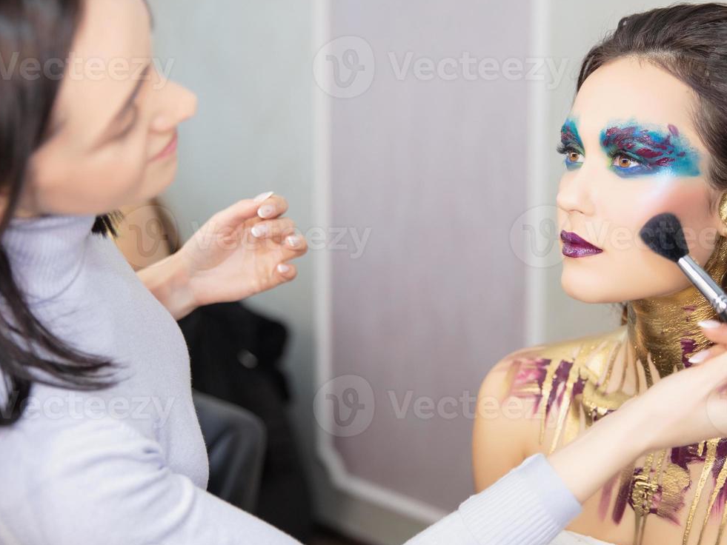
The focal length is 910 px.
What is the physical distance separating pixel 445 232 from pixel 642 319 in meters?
1.03

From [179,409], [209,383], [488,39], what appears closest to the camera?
[179,409]

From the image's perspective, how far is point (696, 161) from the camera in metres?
0.97

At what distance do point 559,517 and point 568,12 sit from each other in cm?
121

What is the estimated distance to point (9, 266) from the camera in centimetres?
76

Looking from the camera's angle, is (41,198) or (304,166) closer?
(41,198)

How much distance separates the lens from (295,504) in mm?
2366

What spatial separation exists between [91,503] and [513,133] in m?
1.39

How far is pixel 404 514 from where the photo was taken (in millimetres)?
2372

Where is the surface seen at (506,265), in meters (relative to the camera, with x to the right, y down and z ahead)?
(0.31, -0.02, 1.98)

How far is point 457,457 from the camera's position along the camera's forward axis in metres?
2.21

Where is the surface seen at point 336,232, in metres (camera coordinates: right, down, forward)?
(-0.07, -0.10, 2.35)

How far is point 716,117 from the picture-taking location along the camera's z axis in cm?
97

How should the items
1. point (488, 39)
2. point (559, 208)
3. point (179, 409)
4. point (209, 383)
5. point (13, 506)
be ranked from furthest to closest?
point (209, 383) > point (488, 39) > point (559, 208) > point (179, 409) > point (13, 506)

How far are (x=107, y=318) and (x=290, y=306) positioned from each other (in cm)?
176

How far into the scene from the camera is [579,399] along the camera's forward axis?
115 centimetres

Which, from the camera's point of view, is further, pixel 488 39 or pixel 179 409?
pixel 488 39

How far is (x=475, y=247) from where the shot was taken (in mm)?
2039

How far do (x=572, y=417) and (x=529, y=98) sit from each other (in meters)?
0.88

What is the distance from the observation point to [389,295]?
7.45 feet

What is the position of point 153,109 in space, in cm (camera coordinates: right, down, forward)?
(-17, -13, 74)

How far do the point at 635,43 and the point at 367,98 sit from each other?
1194mm

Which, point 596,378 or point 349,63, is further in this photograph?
point 349,63
